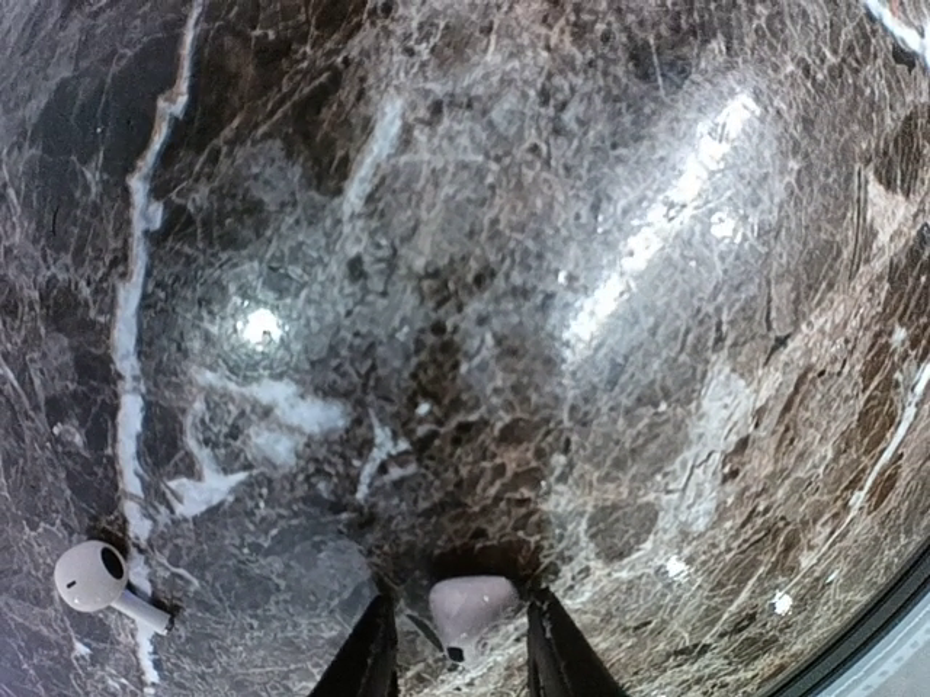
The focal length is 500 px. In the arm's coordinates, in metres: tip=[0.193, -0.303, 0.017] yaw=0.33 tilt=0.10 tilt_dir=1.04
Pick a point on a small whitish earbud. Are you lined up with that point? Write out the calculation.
Small whitish earbud: pixel (470, 603)
Spot straight below the gripper: (464, 614)
Gap right in the image ≈ 0.001 m
Gap up in the image ≈ 0.008 m
Image right, in the arm's axes = (cos(yaw), sin(yaw)) = (cos(0.33), sin(0.33)) = (0.946, 0.324)
Image up, in the arm's axes = (-sin(yaw), cos(yaw)) = (-0.324, 0.946)
Move = gap right × image right + gap up × image up = 0.001 × (0.946, 0.324) + 0.008 × (-0.324, 0.946) = (-0.002, 0.008) m
New position = tip + move = (0.193, -0.303) + (-0.002, 0.008) = (0.191, -0.295) m
Distance to move = √((-0.002)² + 0.008²) = 0.008 m
Lined up (within 0.02 m)? 0.008 < 0.02, so yes
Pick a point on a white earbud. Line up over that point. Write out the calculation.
White earbud: pixel (92, 577)
Spot straight below the gripper: (464, 614)
Gap right in the image ≈ -0.079 m
Gap up in the image ≈ 0.012 m
Image right, in the arm's axes = (cos(yaw), sin(yaw)) = (cos(0.33), sin(0.33)) = (0.946, 0.324)
Image up, in the arm's axes = (-sin(yaw), cos(yaw)) = (-0.324, 0.946)
Move = gap right × image right + gap up × image up = -0.079 × (0.946, 0.324) + 0.012 × (-0.324, 0.946) = (-0.079, -0.014) m
New position = tip + move = (0.193, -0.303) + (-0.079, -0.014) = (0.114, -0.317) m
Distance to move = √((-0.079)² + (-0.014)²) = 0.080 m
Lined up before the move (within 0.02 m)? 0.080 ≥ 0.02, so no
